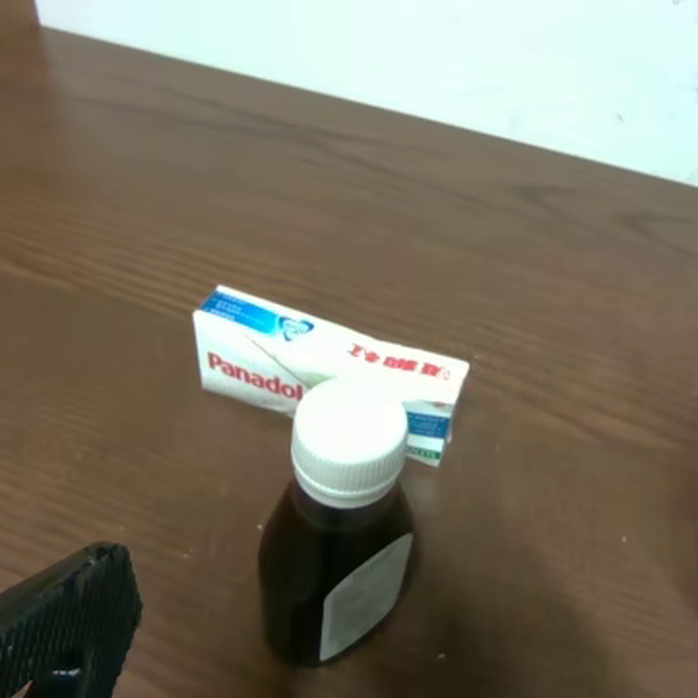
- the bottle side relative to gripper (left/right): left
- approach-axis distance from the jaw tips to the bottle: 6.1 cm
